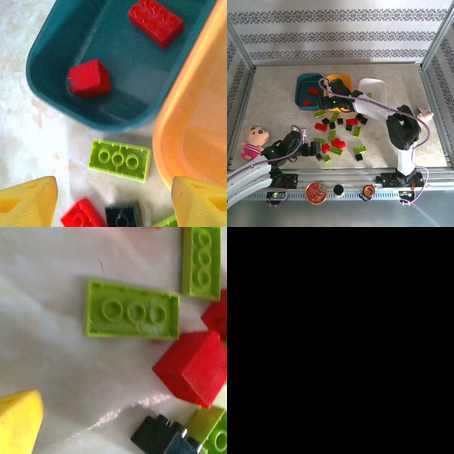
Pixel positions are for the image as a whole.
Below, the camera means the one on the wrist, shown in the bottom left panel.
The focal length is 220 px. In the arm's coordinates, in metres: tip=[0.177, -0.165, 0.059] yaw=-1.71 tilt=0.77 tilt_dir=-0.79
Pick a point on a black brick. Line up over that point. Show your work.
Black brick: at (159, 435)
Spot straight below the gripper: (101, 387)
Error right in the image ~ 0.030 m
Error up in the image ~ -0.027 m
Image right, in the arm's axes = (cos(yaw), sin(yaw)) = (cos(-1.71), sin(-1.71)) = (-0.139, -0.990)
Image up, in the arm's axes = (-sin(yaw), cos(yaw)) = (0.990, -0.139)
Move = error right * image right + error up * image up = 0.030 * (-0.139, -0.990) + (-0.027) * (0.990, -0.139) = (-0.031, -0.026) m
Goal = tip + move = (0.177, -0.165) + (-0.031, -0.026) = (0.146, -0.191) m
Distance to move = sqrt((-0.031)**2 + (-0.026)**2) = 0.040 m
Lined up before the move (within 0.02 m)? 0.040 >= 0.02, so no
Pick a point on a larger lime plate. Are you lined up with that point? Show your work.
Larger lime plate: at (131, 309)
Spot straight below the gripper: (101, 387)
Error right in the image ~ 0.015 m
Error up in the image ~ 0.047 m
Image right, in the arm's axes = (cos(yaw), sin(yaw)) = (cos(-1.71), sin(-1.71)) = (-0.139, -0.990)
Image up, in the arm's axes = (-sin(yaw), cos(yaw)) = (0.990, -0.139)
Move = error right * image right + error up * image up = 0.015 * (-0.139, -0.990) + 0.047 * (0.990, -0.139) = (0.044, -0.021) m
Goal = tip + move = (0.177, -0.165) + (0.044, -0.021) = (0.221, -0.186) m
Distance to move = sqrt(0.044**2 + (-0.021)**2) = 0.049 m
Lined up (within 0.02 m)? 0.049 >= 0.02, so no
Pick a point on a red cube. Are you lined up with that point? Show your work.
Red cube: at (195, 365)
Spot straight below the gripper: (101, 387)
Error right in the image ~ 0.047 m
Error up in the image ~ 0.014 m
Image right, in the arm's axes = (cos(yaw), sin(yaw)) = (cos(-1.71), sin(-1.71)) = (-0.139, -0.990)
Image up, in the arm's axes = (-sin(yaw), cos(yaw)) = (0.990, -0.139)
Move = error right * image right + error up * image up = 0.047 * (-0.139, -0.990) + 0.014 * (0.990, -0.139) = (0.007, -0.048) m
Goal = tip + move = (0.177, -0.165) + (0.007, -0.048) = (0.184, -0.213) m
Distance to move = sqrt(0.007**2 + (-0.048)**2) = 0.049 m
Lined up (within 0.02 m)? 0.049 >= 0.02, so no
